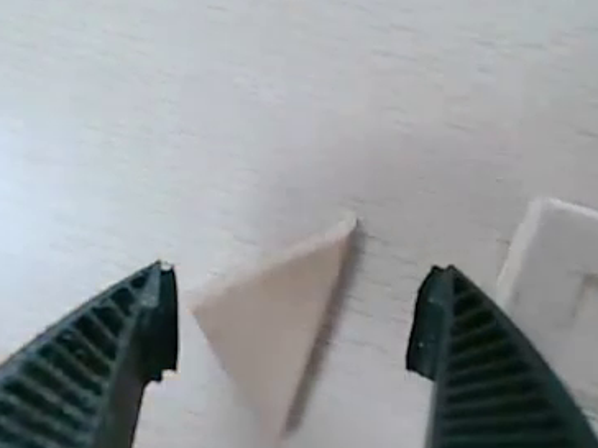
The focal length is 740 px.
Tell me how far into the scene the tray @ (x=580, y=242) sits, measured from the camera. It's roughly 13.9 centimeters from the lens.
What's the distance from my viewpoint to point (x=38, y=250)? Around 15.4 centimeters.
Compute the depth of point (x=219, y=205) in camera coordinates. About 14.9 centimeters from the camera.
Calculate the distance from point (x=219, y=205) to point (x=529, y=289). About 6.0 centimeters, straight-line.
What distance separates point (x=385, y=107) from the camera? Depth: 14.1 centimeters.
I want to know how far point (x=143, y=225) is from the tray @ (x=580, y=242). Around 8.2 centimeters, point to point.
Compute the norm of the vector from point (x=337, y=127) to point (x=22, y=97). I get 6.4 centimeters.
